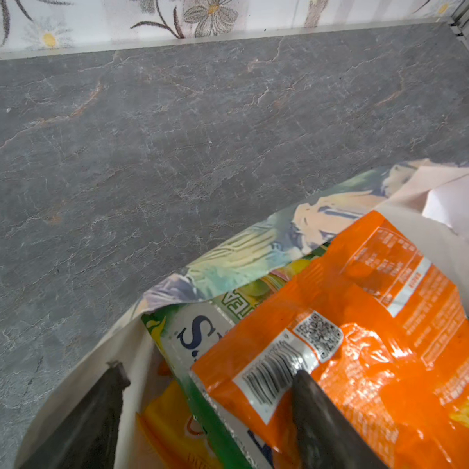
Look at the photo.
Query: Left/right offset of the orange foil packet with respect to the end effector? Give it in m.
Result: right by 0.067 meters
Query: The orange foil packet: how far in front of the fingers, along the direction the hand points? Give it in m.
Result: 0.019 meters
